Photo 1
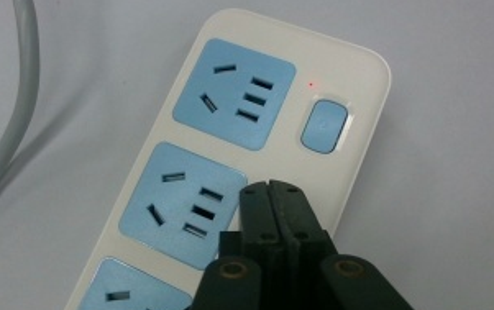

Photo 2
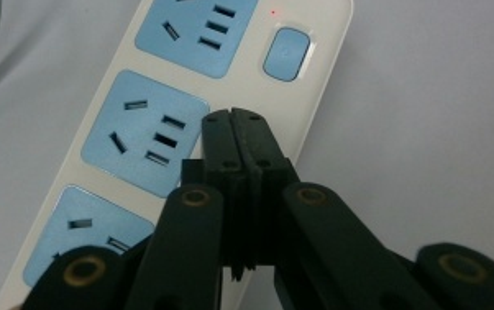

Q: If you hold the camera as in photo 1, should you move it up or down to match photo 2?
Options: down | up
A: down
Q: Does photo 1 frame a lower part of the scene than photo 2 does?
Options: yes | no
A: no
